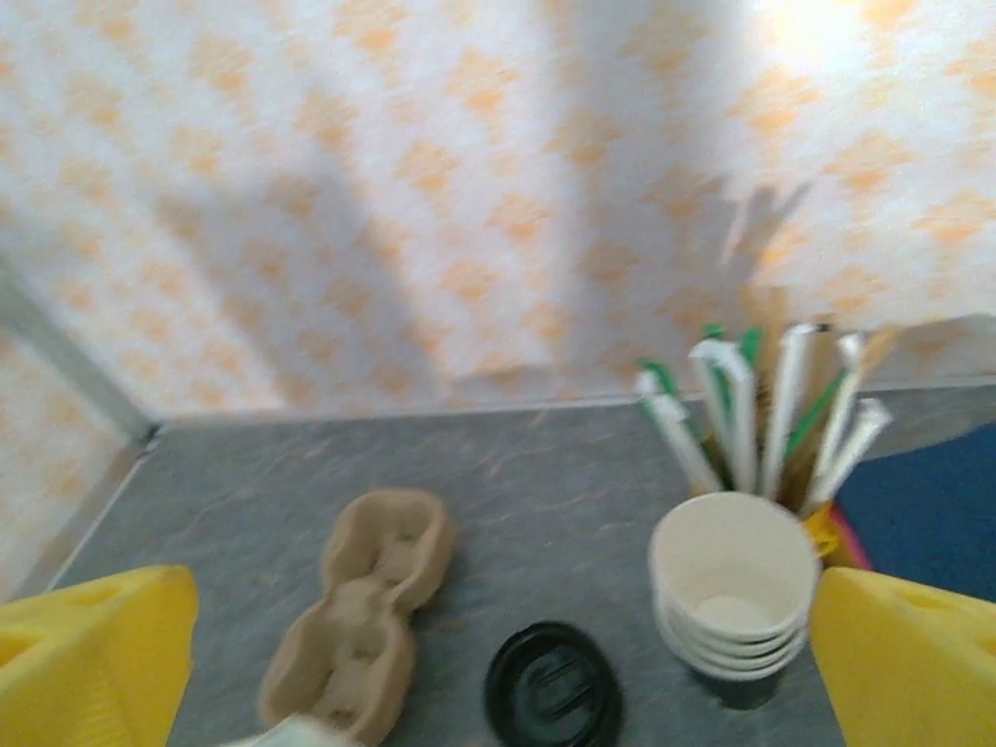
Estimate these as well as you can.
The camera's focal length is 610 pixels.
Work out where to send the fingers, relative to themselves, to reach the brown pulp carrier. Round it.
left 12 cm / down 32 cm / forward 28 cm
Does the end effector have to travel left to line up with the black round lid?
no
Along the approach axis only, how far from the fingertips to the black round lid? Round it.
about 21 cm
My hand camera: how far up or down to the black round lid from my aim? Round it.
down 32 cm
